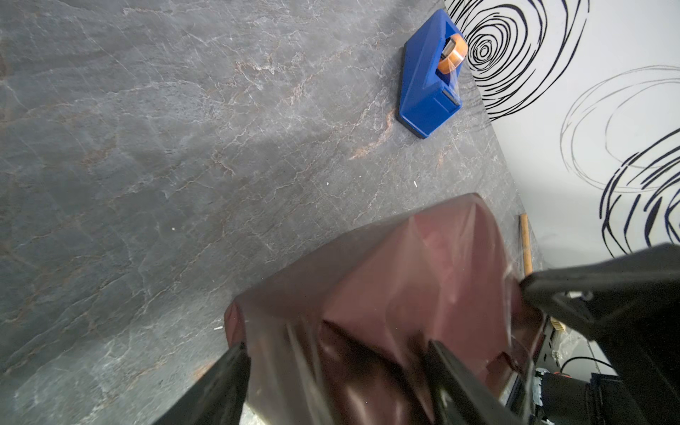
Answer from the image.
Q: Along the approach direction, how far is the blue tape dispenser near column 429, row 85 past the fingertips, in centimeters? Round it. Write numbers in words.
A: twenty-eight centimetres
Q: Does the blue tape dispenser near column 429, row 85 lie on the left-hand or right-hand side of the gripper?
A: right
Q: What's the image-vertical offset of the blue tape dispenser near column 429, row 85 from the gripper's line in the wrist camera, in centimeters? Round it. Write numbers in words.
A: nine centimetres up
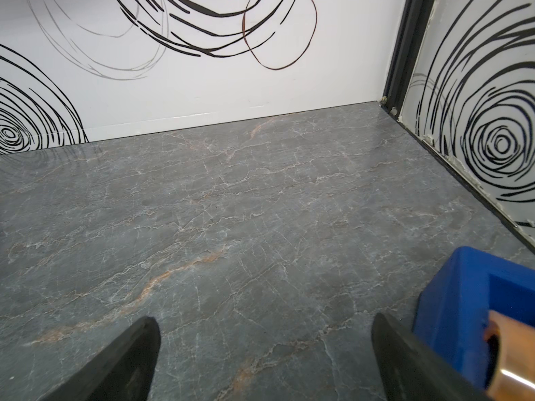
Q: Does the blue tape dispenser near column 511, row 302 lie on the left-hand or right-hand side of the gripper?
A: right
